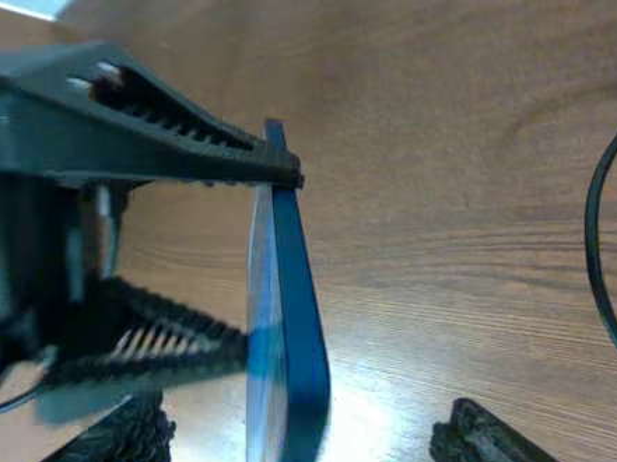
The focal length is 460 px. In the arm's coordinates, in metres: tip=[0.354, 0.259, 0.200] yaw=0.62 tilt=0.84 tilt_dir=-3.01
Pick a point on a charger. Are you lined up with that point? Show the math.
Charger: at (595, 266)
Spot straight below the gripper: (307, 417)
Error right in the image ≈ 0.006 m
Error up in the image ≈ 0.018 m
Image right, in the arm's axes = (cos(yaw), sin(yaw)) = (cos(0.62), sin(0.62)) = (0.814, 0.581)
Image up, in the arm's axes = (-sin(yaw), cos(yaw)) = (-0.581, 0.814)
Move = error right * image right + error up * image up = 0.006 * (0.814, 0.581) + 0.018 * (-0.581, 0.814) = (-0.006, 0.018) m
Goal = tip + move = (0.354, 0.259) + (-0.006, 0.018) = (0.348, 0.277) m
Length of the move = sqrt((-0.006)^2 + 0.018^2) = 0.019 m
Lined up (within 0.02 m)? 0.019 < 0.02, so yes
